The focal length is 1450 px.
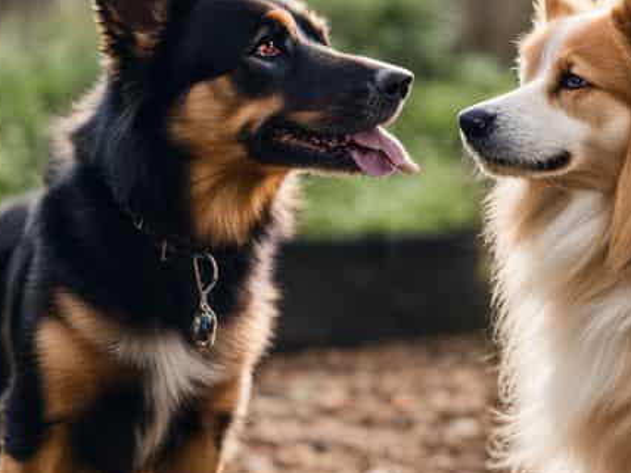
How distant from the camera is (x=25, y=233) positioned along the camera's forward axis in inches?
146

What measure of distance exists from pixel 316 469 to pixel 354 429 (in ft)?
1.71

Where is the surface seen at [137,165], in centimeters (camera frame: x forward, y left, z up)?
(332, 40, 16)

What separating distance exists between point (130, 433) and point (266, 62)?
928 millimetres

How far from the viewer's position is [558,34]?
3291mm

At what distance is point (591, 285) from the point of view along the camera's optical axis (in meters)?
3.21

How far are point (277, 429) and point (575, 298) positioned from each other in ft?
9.26

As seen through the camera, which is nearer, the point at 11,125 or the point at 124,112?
the point at 124,112

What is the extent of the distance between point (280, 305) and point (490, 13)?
4183 mm

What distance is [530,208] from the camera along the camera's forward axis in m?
3.34

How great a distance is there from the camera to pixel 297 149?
335 centimetres

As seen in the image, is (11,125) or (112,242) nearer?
(112,242)

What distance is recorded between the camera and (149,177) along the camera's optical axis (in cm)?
333

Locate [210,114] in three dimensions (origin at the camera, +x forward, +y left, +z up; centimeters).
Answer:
(332, 24, 28)

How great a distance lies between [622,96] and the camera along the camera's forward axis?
314 cm

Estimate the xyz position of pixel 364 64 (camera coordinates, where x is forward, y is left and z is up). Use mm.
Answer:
(3413, -117, 404)

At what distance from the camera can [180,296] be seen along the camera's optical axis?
133 inches

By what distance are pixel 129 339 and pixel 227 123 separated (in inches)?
21.3

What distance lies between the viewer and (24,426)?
335cm

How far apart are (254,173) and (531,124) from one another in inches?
26.7
